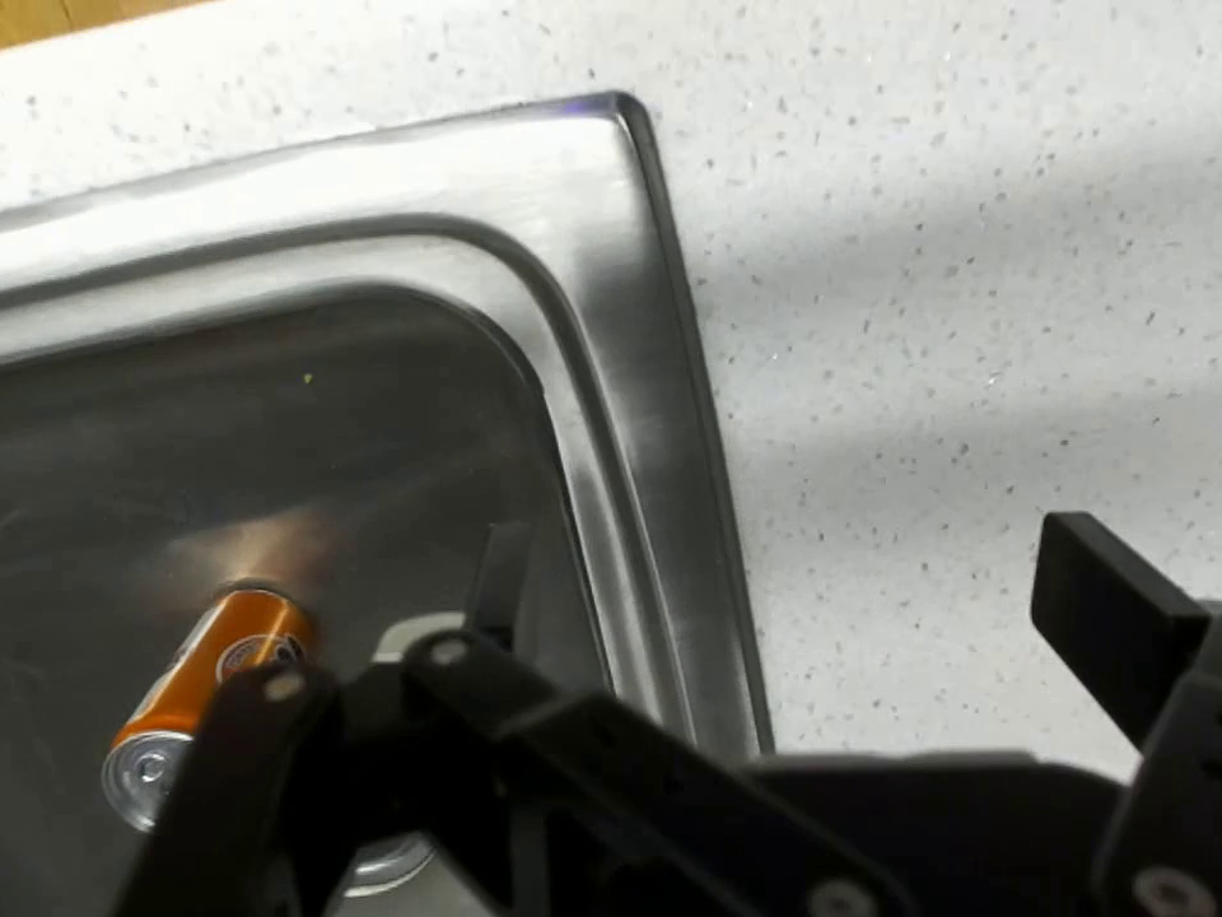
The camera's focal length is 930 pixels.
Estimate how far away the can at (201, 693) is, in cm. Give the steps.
True span ≈ 11.2 cm
Endpoints: (108, 802), (285, 598)
Span in pixels = √((285 − 108)² + (802 − 598)²) = 270 px
Depth = focal length × true span ÷ span in pixels = 930 × 11.2 ÷ 270 = 38.6 cm
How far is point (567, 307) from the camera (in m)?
0.270
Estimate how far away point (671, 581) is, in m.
0.301
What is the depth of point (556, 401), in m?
0.282
